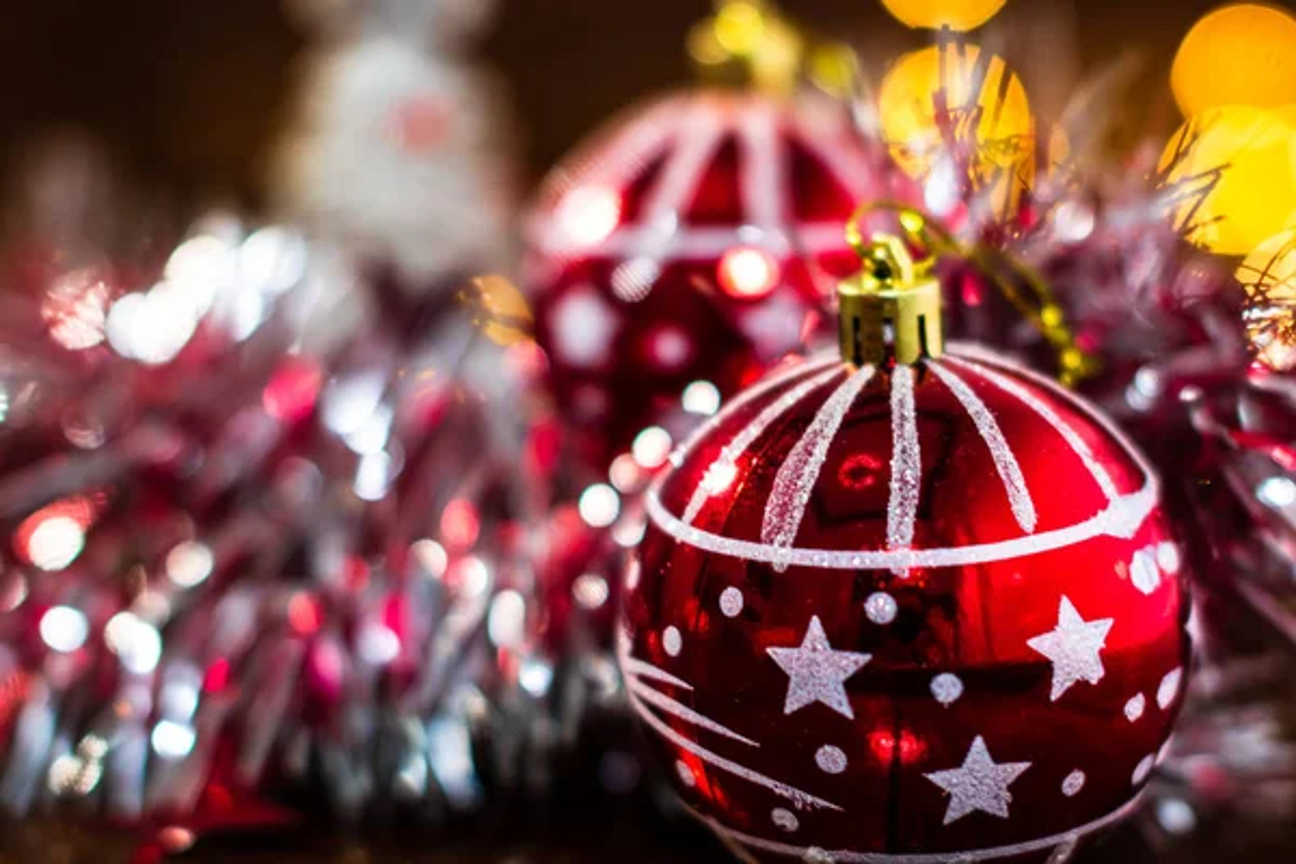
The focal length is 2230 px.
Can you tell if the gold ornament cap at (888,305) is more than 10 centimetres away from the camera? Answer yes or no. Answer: Yes
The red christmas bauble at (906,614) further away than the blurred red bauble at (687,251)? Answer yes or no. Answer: No
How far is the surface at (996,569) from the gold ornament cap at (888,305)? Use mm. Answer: Approximately 33 millimetres
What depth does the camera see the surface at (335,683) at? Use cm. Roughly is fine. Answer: Approximately 30 centimetres
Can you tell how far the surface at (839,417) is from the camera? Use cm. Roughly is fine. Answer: Approximately 24 centimetres
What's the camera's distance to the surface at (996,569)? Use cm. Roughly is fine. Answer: Approximately 23 centimetres
